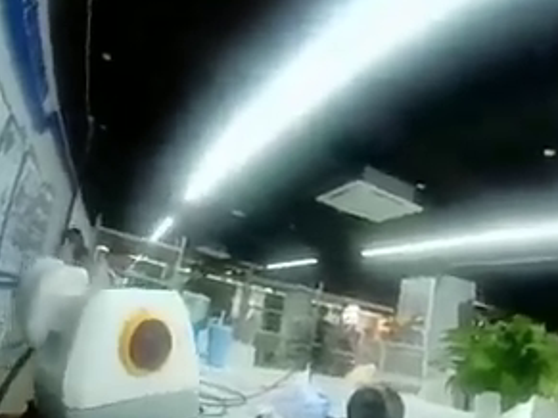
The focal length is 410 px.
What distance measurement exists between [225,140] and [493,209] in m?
2.831

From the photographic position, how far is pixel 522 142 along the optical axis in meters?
2.741

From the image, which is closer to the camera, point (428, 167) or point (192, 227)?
point (428, 167)

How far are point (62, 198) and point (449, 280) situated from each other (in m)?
4.921

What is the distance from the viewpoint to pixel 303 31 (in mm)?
2363

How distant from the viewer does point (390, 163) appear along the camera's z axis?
3680mm

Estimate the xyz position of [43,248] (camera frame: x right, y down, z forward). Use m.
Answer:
(-2.695, 0.325, 4.009)

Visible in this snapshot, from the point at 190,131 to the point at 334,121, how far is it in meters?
1.435

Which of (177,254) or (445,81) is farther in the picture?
(177,254)

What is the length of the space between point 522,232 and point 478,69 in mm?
2344

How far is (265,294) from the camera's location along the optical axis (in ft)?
16.938

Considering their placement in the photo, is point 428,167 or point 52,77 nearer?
point 52,77

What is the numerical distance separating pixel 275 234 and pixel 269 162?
4.760ft

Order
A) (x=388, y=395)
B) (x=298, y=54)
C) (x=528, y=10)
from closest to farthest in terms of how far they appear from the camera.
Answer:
(x=388, y=395), (x=528, y=10), (x=298, y=54)

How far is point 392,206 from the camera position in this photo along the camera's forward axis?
417.8 centimetres

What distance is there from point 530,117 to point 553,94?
0.313 metres

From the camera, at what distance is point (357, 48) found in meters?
2.198

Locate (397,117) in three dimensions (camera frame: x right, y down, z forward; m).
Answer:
(0.898, -0.730, 3.028)

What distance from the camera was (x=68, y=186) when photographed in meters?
4.463

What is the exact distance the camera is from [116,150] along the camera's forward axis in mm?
4550

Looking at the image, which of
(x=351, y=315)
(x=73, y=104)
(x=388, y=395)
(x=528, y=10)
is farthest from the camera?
(x=351, y=315)

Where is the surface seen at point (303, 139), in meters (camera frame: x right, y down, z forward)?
(0.214, -0.643, 3.695)

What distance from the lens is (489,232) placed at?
408.3 centimetres
